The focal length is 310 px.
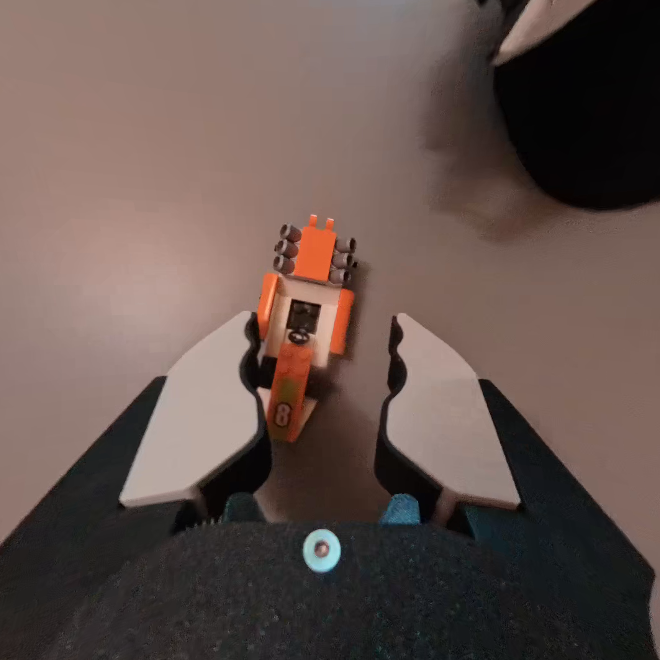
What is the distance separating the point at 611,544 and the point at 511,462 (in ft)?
0.062

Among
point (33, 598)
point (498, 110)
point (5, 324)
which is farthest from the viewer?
point (498, 110)

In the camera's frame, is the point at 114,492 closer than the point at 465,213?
Yes

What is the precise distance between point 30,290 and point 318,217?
157mm

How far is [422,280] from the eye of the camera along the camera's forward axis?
0.176 meters

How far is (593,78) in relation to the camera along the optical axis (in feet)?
0.579

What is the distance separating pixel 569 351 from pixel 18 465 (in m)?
0.297

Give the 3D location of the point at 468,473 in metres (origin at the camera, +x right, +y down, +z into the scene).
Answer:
(0.029, 0.030, 0.065)

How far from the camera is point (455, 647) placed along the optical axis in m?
0.039

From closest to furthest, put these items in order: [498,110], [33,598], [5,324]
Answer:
[33,598] < [5,324] < [498,110]

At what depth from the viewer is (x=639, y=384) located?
176mm

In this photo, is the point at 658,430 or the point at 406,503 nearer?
the point at 406,503

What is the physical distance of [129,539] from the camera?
0.052m

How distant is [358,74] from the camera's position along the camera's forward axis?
0.189 m

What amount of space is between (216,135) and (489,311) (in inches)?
7.27

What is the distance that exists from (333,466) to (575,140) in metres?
0.220

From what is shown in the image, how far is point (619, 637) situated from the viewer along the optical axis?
1.71 inches

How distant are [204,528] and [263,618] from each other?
0.053 feet

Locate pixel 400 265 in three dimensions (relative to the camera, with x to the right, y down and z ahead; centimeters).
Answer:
(4.0, -3.7, 17.6)

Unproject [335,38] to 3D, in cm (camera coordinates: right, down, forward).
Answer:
(0.3, -17.6, 19.1)

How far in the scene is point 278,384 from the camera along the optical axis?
149 millimetres

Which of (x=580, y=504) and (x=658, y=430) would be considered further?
(x=658, y=430)

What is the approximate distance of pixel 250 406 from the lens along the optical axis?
79 millimetres
